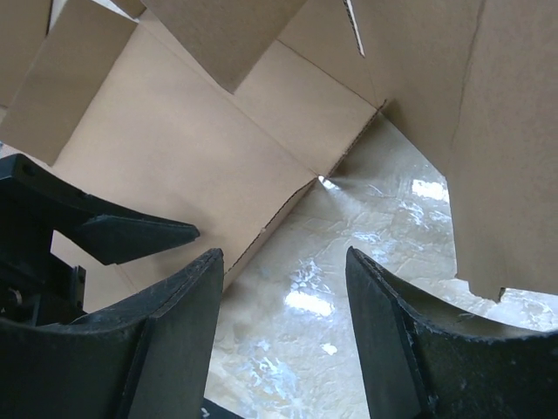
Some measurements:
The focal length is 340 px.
- how far away is point [282, 281] from the camera in this shot
(in centimetres) Format: JSON
- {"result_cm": 24.7}
- I want to know how far point [280, 180] is from the camera. (in centimetres) Format: JSON
- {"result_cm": 25.4}
- Camera distance of point [302, 291]? (in centimetres) Format: JSON
- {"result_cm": 24.0}
- What's the length of the vector from point [282, 281] to point [280, 180]? (in centimetres) Format: JSON
- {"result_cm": 7.4}
- Could you figure out which of point [39, 137] and point [150, 369] is farther away? Format: JSON
- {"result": "point [39, 137]"}
- Calculate the distance from point [305, 315] to point [150, 369]. (in centimetres) Format: JSON
- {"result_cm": 17.6}
- From this vantage point, how far off is point [305, 315]? (in centimetres) Format: JSON
- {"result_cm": 23.7}
